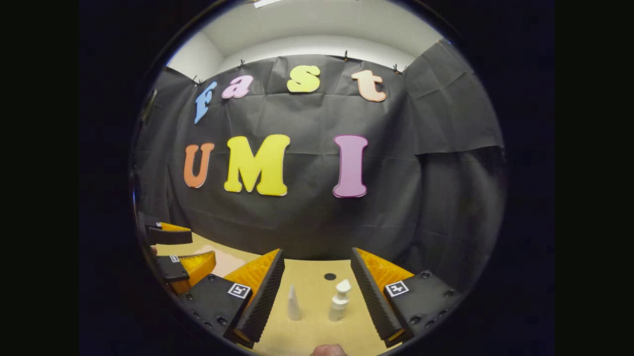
Of the two, the pump bottle located at 340,300 and point 377,129, the farther is point 377,129.
Point 277,218 is at a depth of 79.6 cm.
In camera coordinates, point 404,133 has a depth of 76.3 cm.
The camera is separated from point 388,202 by 78.5 cm.
In this image, the depth of point 377,93 is roughly 73.3 cm.
The distance from the camera to point 208,119 comes out to 80.0 cm.
From the lens, point 239,201 is about 80.0 cm away.
The actual distance between point 277,218 and the pump bottle located at 340,300 is close to 54.7 cm.
